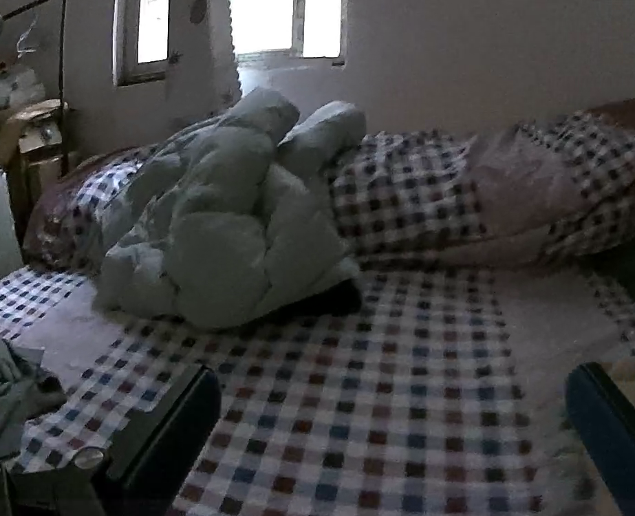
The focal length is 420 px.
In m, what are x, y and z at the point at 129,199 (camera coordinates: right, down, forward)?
(-0.458, -0.135, 0.950)

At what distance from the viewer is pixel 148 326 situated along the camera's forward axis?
76.9 cm

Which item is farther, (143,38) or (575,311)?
(143,38)

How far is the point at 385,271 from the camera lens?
927 millimetres

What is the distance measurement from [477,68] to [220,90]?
2.783ft

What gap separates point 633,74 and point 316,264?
1257 millimetres

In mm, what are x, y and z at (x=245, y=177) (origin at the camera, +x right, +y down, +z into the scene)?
(-131, -142, 748)

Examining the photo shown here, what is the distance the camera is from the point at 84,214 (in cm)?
102.5

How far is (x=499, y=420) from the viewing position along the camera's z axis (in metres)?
0.52

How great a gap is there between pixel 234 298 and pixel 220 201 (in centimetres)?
16.6

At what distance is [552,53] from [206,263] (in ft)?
3.96

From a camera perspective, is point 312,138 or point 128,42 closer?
point 312,138

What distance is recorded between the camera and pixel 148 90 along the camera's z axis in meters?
1.47

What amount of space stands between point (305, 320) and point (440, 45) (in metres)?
0.97

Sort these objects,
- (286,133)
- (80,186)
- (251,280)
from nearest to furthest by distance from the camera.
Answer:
(251,280)
(286,133)
(80,186)

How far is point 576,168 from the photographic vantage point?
2.695 ft

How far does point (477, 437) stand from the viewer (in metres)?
0.49

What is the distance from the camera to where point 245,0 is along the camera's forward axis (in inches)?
54.55

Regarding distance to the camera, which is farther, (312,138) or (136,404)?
(312,138)

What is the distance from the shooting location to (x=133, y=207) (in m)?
0.93

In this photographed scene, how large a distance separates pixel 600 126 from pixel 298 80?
3.115 feet

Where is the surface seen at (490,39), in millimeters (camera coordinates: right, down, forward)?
(523, -696, 1133)

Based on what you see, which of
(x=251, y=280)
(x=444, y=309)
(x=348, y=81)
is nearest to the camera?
(x=251, y=280)
